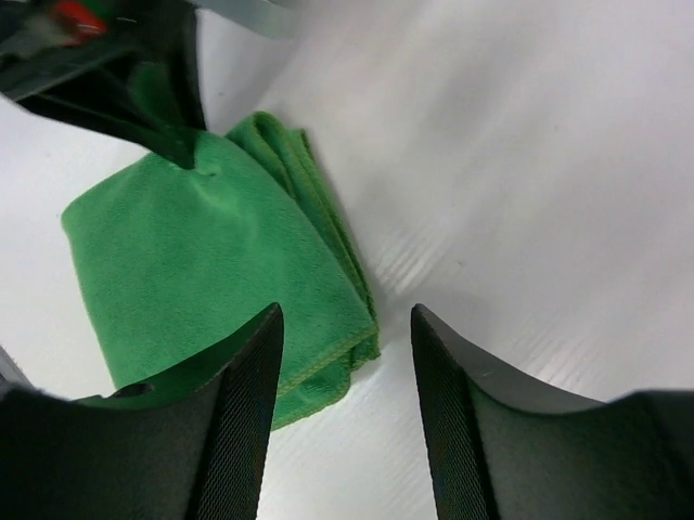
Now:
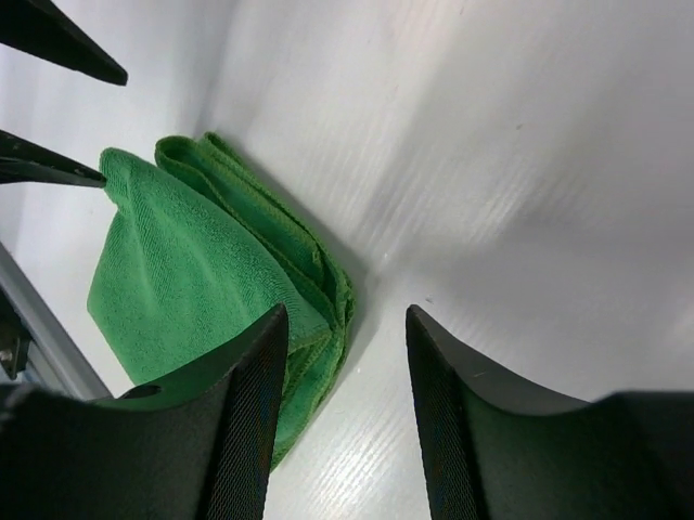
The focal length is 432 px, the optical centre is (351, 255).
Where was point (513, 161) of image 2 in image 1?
[549, 160]
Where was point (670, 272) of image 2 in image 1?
[663, 253]
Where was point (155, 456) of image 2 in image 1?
on the gripper
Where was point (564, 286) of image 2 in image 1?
[582, 262]
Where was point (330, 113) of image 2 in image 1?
[382, 99]
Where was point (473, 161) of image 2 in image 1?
[515, 156]
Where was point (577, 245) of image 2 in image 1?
[595, 229]
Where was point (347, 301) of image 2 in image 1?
moved
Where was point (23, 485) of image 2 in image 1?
on the gripper
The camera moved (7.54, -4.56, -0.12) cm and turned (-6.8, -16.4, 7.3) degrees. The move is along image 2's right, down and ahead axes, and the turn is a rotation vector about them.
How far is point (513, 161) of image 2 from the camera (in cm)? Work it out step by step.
Match in image 1: (549, 160)
Lens distortion: small
Without the rotation = (549, 160) rotated by (6.8, 16.4, -7.3) degrees = (718, 38)
Shift in x = 718 − 513 = 205 px
Pixels from centre = 718 − 351 = 367 px
Depth = (focal length × move right − pixels from centre × move ahead) ÷ shift = (432 × 7.54 − 367 × (-0.12)) ÷ 205 = (3257.28 − (-44.04)) ÷ 205 = 3301.32 ÷ 205 = 16.1 cm
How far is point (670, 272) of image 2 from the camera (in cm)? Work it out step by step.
Match in image 1: (663, 253)
Lens distortion: small
Without the rotation = (663, 253) rotated by (6.8, 16.4, -7.3) degrees = (909, 129)
Shift in x = 909 − 670 = 239 px
Pixels from centre = 909 − 351 = 558 px
Depth = (focal length × move right − pixels from centre × move ahead) ÷ shift = (432 × 7.54 − 558 × (-0.12)) ÷ 239 = (3257.28 − (-66.96)) ÷ 239 = 3324.24 ÷ 239 = 13.9 cm
